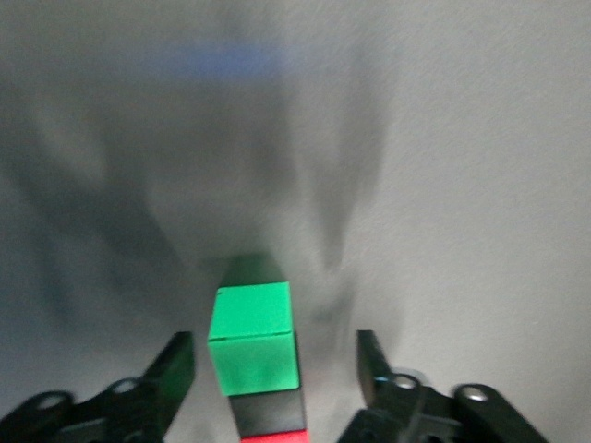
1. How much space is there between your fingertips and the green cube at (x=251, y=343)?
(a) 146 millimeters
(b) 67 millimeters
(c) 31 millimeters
(c)
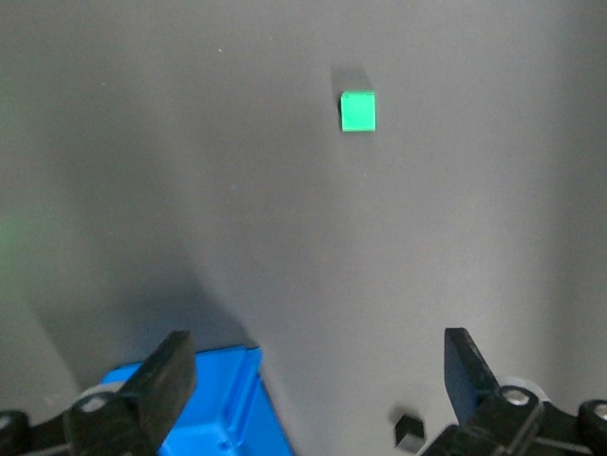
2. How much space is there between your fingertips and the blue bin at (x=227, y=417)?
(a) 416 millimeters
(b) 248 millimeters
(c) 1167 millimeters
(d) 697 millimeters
(a)
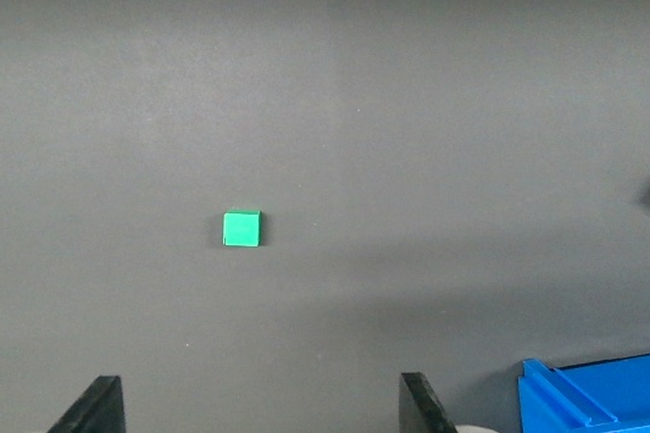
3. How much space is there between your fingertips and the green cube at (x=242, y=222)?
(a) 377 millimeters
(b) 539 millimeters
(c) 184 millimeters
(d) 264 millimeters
(a)
